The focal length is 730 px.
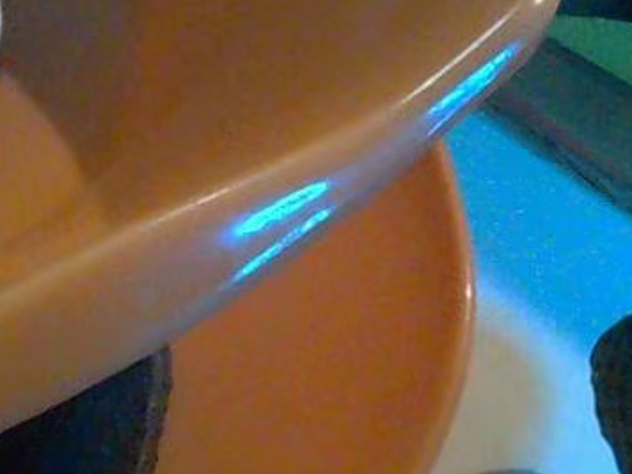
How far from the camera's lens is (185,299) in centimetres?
6.1

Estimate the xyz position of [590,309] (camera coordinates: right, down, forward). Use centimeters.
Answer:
(5.0, 1.3, 13.0)

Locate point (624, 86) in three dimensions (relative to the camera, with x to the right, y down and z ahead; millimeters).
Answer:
(68, -33, 163)

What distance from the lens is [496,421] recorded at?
114 millimetres

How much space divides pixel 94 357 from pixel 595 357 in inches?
2.65

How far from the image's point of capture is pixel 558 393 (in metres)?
0.118

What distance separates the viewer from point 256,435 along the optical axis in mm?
89

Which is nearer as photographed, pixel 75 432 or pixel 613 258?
pixel 75 432

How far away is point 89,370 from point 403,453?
1.69 inches

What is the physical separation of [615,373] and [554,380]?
0.094 feet

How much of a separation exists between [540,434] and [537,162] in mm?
58

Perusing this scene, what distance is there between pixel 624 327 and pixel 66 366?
0.069 meters

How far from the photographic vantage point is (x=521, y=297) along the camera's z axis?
129 millimetres

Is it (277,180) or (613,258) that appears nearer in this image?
(277,180)

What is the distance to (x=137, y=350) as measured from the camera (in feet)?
0.207

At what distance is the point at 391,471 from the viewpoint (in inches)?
3.38

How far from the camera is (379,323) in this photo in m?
0.097

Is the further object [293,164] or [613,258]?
[613,258]

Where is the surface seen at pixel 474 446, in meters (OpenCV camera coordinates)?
(0.025, 0.033, 0.111)

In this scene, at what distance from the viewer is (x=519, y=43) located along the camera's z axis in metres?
0.068

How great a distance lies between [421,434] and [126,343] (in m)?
0.044
